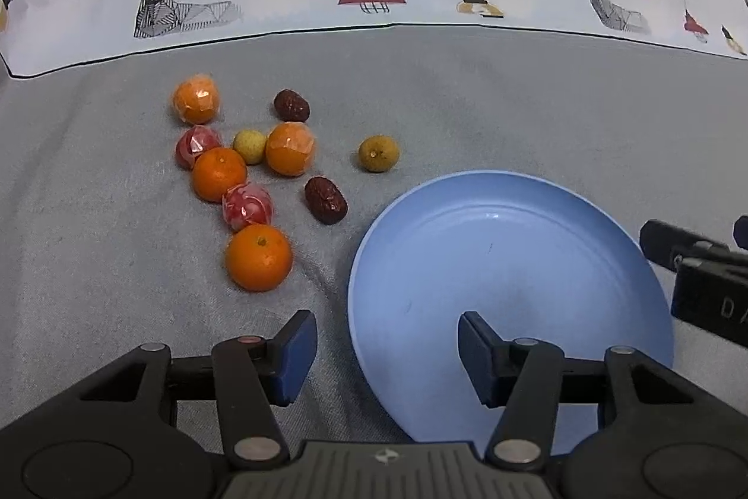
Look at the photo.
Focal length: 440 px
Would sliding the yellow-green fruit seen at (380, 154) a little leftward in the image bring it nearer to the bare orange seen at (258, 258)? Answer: yes
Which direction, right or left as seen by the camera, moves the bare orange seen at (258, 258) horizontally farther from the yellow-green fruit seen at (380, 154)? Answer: left
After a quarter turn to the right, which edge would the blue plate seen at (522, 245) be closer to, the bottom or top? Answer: bottom
